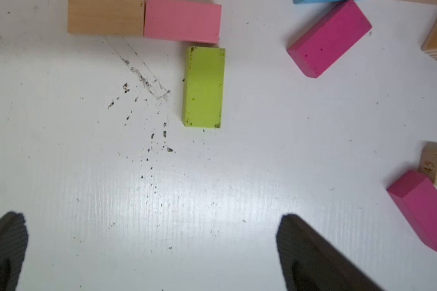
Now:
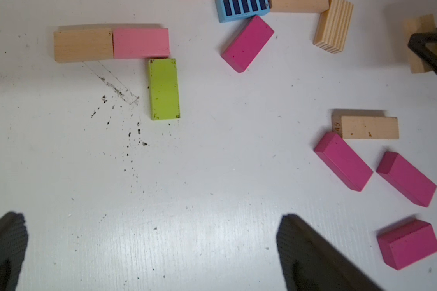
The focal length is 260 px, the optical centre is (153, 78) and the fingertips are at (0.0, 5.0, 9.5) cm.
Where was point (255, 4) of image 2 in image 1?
out of view
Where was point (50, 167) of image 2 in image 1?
[53, 160]
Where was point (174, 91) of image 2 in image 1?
[218, 93]
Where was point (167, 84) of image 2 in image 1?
[208, 81]
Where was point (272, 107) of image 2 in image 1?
[344, 129]
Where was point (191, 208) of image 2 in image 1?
[216, 232]
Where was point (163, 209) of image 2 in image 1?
[182, 228]
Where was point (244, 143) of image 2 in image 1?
[296, 168]
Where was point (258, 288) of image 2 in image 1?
out of view
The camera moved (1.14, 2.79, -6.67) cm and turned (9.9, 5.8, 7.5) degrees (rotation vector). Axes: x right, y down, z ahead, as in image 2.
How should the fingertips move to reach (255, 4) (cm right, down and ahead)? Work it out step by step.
Match in image 1: out of view, so can't triangulate
Depth by eye: about 29.8 cm
Right of the camera: about 11.7 cm
Down from the camera: about -8.0 cm
Offset = (right, down, depth) - fingertips = (11.7, -8.0, 29.8) - (0.0, 5.0, 9.5) = (11.7, -13.0, 20.3) cm
Would the fingertips close on that exact spot? no
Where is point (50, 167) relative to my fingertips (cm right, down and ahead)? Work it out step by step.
Match in image 1: (53, 160)
Lens distortion: small
With the camera's turn undone = (53, 160) rotated by (-9.9, -5.8, -7.5) degrees = (28, 234)
Disparity in y = 234 - 167 = 67 px
Pixels from centre = 234 - 78 = 156 px
Depth = (focal length * move down - pixels from centre * move ahead) / disparity = (260 * 2.79 - 156 * (-6.67)) / 67 = (725.4 - (-1040.52)) / 67 = 1765.92 / 67 = 26.4 cm
Right of the camera: about -10.5 cm
Down from the camera: about 8.4 cm
Offset = (right, down, depth) - fingertips = (-10.5, 8.4, 26.4) - (0.0, 5.0, 9.5) = (-10.5, 3.4, 16.9) cm
Would the fingertips close on that exact spot? no
